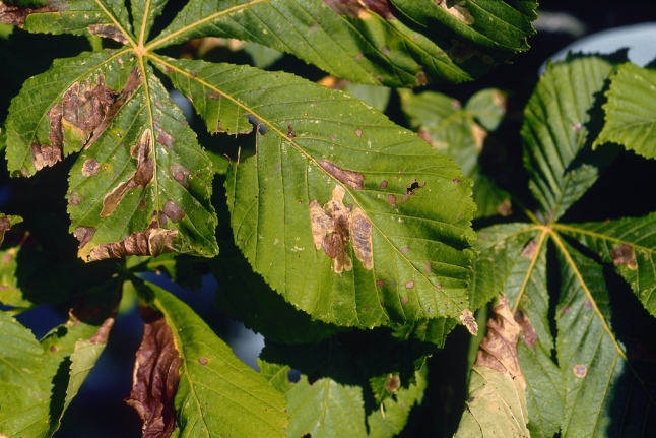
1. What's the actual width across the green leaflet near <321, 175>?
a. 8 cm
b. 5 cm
a
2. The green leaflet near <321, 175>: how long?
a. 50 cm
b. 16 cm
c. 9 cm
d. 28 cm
b
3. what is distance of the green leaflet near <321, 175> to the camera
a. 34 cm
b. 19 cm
a
